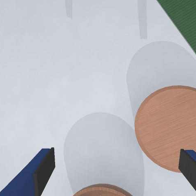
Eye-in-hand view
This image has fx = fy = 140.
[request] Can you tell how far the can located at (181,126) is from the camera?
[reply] 0.134 metres
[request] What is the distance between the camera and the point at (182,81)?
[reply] 0.170 metres
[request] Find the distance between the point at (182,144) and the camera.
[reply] 0.132 metres
